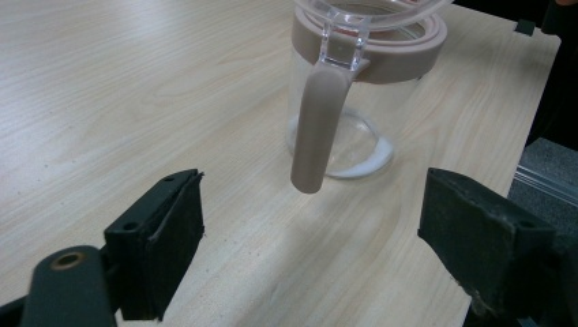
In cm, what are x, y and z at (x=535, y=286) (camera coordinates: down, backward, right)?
(2.7, -6.4, 5.3)

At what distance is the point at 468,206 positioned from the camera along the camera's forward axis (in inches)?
2.94

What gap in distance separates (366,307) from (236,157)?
123mm

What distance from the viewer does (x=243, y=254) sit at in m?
0.161

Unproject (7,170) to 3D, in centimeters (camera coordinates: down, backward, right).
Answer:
(0.5, -18.5, -17.7)

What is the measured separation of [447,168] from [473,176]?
18 mm

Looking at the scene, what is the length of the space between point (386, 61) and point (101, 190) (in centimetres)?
17.8

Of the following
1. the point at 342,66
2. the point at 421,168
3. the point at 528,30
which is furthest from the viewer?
the point at 528,30

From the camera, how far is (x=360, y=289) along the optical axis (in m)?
0.152

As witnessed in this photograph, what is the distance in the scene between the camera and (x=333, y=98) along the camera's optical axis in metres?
0.123

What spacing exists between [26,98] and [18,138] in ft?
0.157

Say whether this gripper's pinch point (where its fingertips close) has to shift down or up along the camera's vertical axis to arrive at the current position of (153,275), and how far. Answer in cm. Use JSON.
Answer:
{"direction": "down", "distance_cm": 1.8}

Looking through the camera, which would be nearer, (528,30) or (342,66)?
(342,66)

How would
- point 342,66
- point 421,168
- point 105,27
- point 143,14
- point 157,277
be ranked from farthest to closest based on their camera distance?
1. point 143,14
2. point 105,27
3. point 421,168
4. point 342,66
5. point 157,277

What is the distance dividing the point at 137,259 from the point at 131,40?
313 mm

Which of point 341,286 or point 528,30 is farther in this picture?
point 528,30

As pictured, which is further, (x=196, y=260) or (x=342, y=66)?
(x=196, y=260)

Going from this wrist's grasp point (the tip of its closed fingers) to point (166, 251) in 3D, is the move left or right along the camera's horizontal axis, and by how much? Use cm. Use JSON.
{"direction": "left", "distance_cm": 3.9}

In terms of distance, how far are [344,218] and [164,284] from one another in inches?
4.97

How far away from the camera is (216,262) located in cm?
15.7

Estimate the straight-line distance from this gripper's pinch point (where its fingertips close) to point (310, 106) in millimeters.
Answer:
35

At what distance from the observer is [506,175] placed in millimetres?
212

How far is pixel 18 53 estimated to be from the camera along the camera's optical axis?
27.2 centimetres

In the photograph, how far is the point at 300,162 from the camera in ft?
0.488

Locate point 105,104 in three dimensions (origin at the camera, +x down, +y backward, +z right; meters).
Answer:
(-0.047, -0.234, -0.146)

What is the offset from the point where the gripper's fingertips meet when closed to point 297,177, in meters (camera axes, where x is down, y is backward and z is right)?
(0.000, -0.042, -0.005)

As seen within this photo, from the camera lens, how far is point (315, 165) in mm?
146
